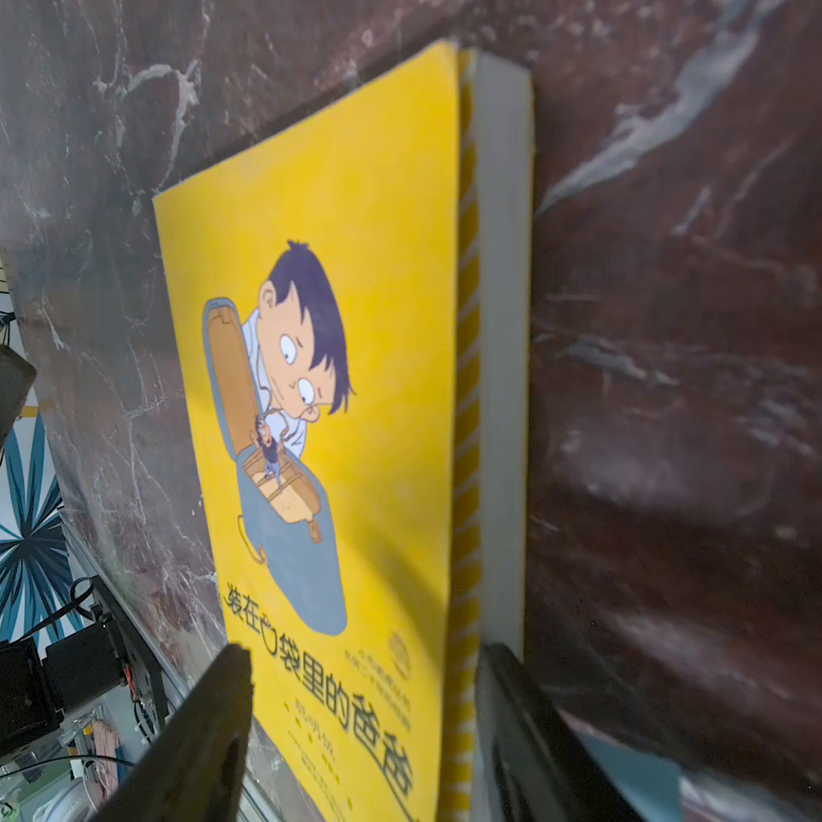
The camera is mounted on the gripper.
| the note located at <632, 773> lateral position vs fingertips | 56 mm to the right |
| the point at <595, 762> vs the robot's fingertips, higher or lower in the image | lower |
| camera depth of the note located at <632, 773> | 95 mm |
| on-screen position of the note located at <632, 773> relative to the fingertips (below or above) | below |
